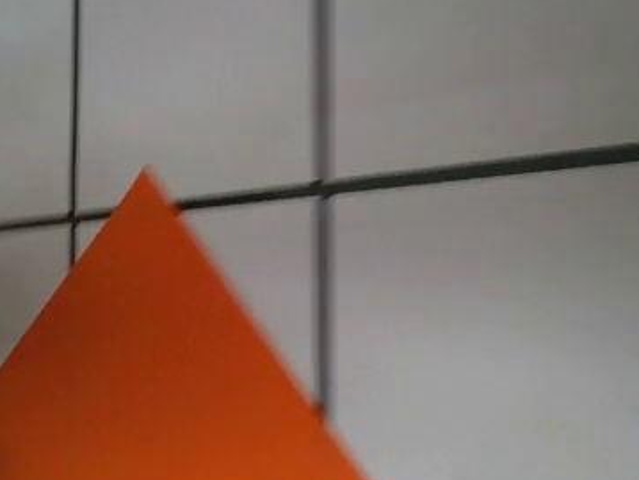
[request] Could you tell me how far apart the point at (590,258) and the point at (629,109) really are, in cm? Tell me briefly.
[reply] Around 3.2 cm, point to point.
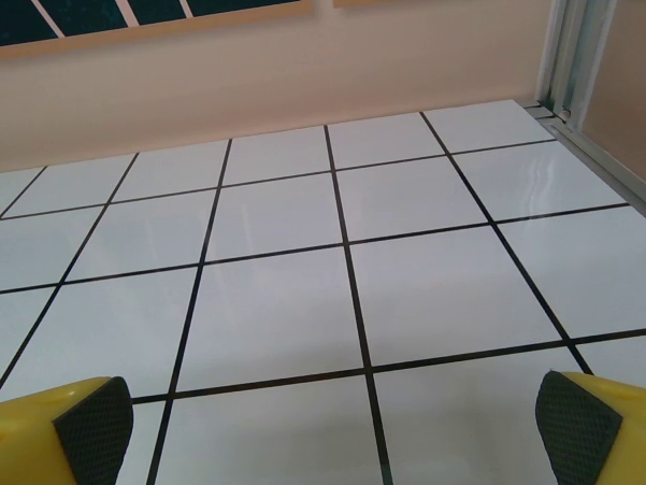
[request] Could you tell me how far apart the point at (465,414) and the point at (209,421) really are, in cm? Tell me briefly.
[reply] Around 11.9 cm, point to point.
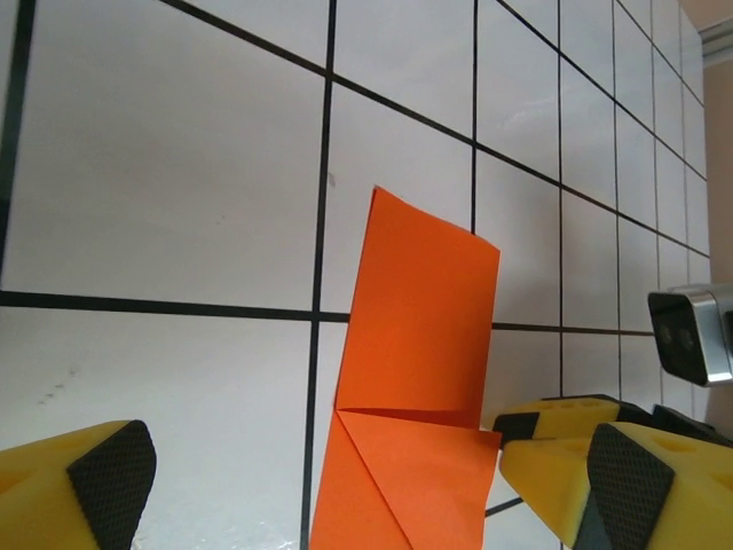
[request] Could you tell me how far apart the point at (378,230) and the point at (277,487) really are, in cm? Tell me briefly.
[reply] Around 11.0 cm, point to point.
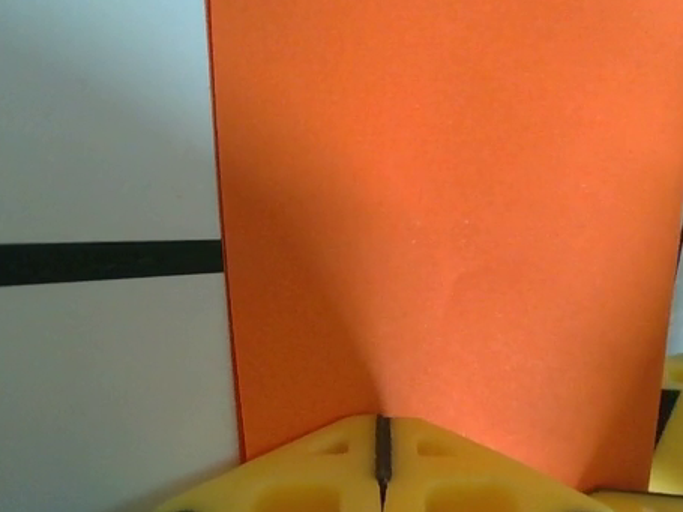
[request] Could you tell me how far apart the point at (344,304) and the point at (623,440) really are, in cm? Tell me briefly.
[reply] Around 7.6 cm, point to point.
